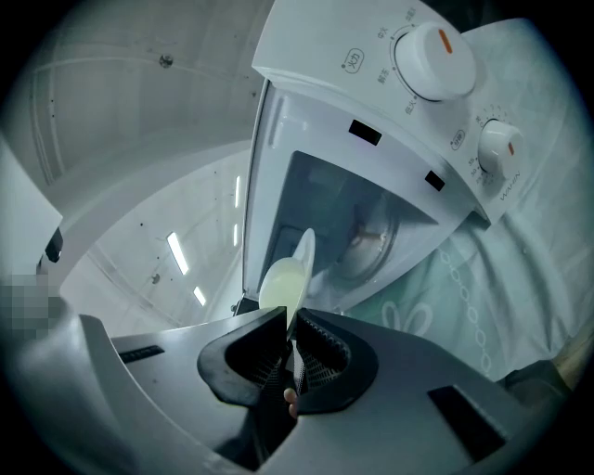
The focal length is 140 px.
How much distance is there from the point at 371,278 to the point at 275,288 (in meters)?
0.142

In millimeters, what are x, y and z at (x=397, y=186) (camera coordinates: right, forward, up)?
(82, 96, 44)

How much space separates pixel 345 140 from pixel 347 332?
0.118m

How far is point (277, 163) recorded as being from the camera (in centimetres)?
10.3

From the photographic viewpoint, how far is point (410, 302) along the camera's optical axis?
0.142 m

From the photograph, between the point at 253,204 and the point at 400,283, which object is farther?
the point at 400,283

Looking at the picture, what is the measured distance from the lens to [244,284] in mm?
266

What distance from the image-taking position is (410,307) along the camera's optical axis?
0.140 metres

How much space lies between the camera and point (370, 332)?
0.060 meters

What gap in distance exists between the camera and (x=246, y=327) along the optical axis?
6.8 cm

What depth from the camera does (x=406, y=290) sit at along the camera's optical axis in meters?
0.156

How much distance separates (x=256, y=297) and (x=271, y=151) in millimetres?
278

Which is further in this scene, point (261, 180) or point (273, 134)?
point (261, 180)

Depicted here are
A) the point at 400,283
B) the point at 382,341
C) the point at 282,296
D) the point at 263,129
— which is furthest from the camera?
the point at 400,283

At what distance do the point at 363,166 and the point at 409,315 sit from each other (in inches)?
7.24

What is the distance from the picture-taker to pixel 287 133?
84 millimetres

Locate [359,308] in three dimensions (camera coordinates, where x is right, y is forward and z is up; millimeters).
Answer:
(116, 230, -126)

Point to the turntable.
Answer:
[376,237]
